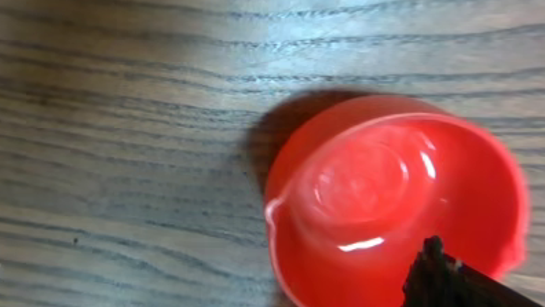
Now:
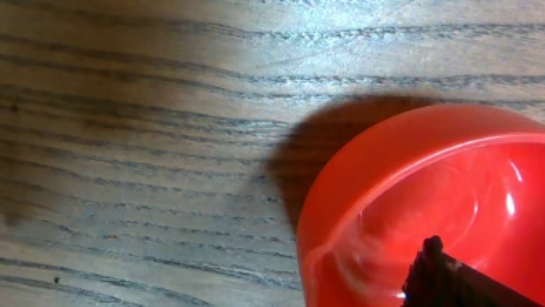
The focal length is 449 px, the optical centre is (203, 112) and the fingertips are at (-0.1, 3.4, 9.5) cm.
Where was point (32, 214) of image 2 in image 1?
[56, 187]
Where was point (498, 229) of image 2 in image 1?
[422, 194]
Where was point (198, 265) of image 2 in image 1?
[188, 227]
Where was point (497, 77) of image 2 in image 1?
[420, 76]
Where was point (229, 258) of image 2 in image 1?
[213, 221]
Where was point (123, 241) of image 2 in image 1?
[129, 208]
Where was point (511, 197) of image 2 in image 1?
[430, 168]
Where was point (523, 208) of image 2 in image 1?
[439, 177]
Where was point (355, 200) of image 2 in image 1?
[305, 168]
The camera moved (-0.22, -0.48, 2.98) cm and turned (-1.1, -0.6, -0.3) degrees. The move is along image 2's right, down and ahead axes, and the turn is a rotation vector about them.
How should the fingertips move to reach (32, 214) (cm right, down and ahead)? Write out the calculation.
Match in image 1: (56, 187)
Lens distortion: small
Corrected for the turn = (56, 187) rotated by (1.1, 0.6, 0.3) degrees = (61, 177)
Parallax in y = 177 − 214 = -37 px
Pixels from centre = 177 − 112 = 65 px
Depth = (focal length × move down − pixels from centre × move ahead) ÷ parallax = (449 × (-0.48) − 65 × 2.98) ÷ (-37) = (-215.52 − 193.7) ÷ (-37) = -409.22 ÷ (-37) = 11.1 cm
Right of the camera = (x − centre x) × depth ÷ focal length = (32 − 203) × 11.1 ÷ 449 = -4.2 cm
Down from the camera = (y − centre y) × depth ÷ focal length = (214 − 112) × 11.1 ÷ 449 = 2.5 cm
From the fingertips = (right, down, depth) − fingertips = (-4.2, 2.5, 11.1) − (-0.1, 3.4, 9.5) = (-4.1, -0.9, 1.6) cm
Between the fingers? no
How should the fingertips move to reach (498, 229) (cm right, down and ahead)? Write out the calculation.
Match in image 1: (422, 194)
Lens distortion: small
Corrected for the turn = (422, 194) rotated by (1.1, 0.6, 0.3) degrees = (427, 187)
Parallax in x = 427 − 498 = -71 px
Pixels from centre = 427 − 203 = 224 px
Depth = (focal length × move right − pixels from centre × move ahead) ÷ parallax = (449 × (-0.22) − 224 × 2.98) ÷ (-71) = (-98.78 − 667.52) ÷ (-71) = -766.3 ÷ (-71) = 10.8 cm
Right of the camera = (x − centre x) × depth ÷ focal length = (498 − 203) × 10.8 ÷ 449 = 7.1 cm
Down from the camera = (y − centre y) × depth ÷ focal length = (229 − 112) × 10.8 ÷ 449 = 2.8 cm
From the fingertips = (right, down, depth) − fingertips = (7.1, 2.8, 10.8) − (-0.1, 3.4, 9.5) = (7.2, -0.6, 1.3) cm
Between the fingers? no
